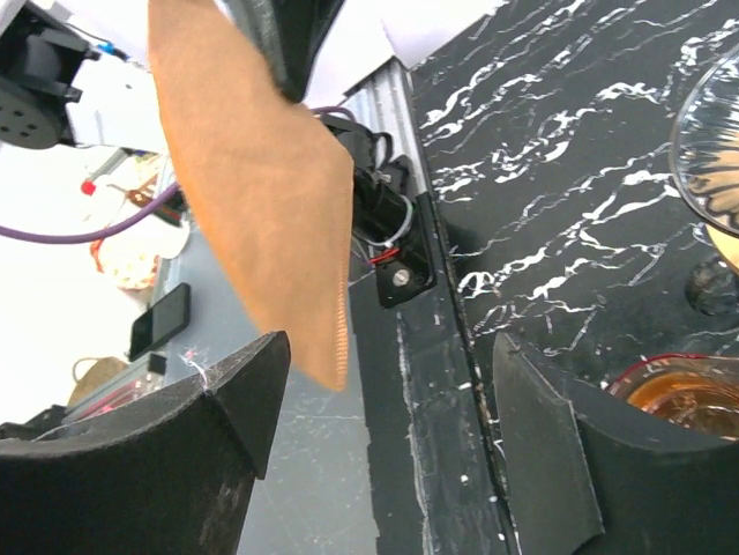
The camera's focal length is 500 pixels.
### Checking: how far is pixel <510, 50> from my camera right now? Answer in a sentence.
The camera is separated from pixel <510, 50> by 0.578 metres.

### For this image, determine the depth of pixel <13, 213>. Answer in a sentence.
The picture puts pixel <13, 213> at a depth of 2.287 metres.

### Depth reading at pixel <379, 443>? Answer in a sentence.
In camera coordinates, pixel <379, 443> has a depth of 0.469 metres.

